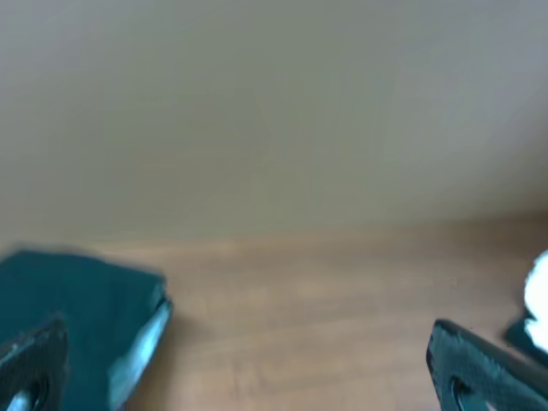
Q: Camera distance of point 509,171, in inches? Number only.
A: 32.6
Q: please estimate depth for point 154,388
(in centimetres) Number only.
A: 46.1
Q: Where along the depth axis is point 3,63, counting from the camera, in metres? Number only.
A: 0.473
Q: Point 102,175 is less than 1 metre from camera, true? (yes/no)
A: Yes
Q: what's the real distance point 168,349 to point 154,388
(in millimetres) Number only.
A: 59
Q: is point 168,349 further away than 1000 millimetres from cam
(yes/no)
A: No
